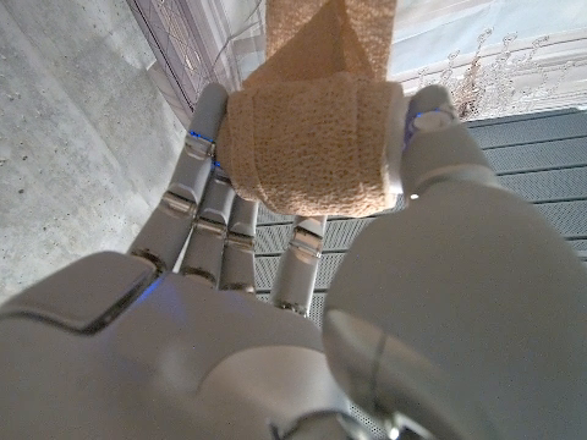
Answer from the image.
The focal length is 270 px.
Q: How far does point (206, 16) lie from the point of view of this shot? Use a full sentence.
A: The distance between the camera and point (206, 16) comes out to 62.6 cm.
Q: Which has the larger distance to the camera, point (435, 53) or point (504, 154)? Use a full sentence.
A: Of point (435, 53) and point (504, 154), the camera is farther from point (504, 154).
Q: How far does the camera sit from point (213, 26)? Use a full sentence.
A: The distance between the camera and point (213, 26) comes out to 64.3 cm.
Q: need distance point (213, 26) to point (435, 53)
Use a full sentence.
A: Point (213, 26) and point (435, 53) are 49.8 cm apart.
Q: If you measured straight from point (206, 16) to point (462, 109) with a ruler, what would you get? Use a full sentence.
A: A straight line from point (206, 16) to point (462, 109) would be 66.2 cm long.
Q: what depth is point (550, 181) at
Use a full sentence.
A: From the look of it, point (550, 181) is 153.3 cm from the camera.
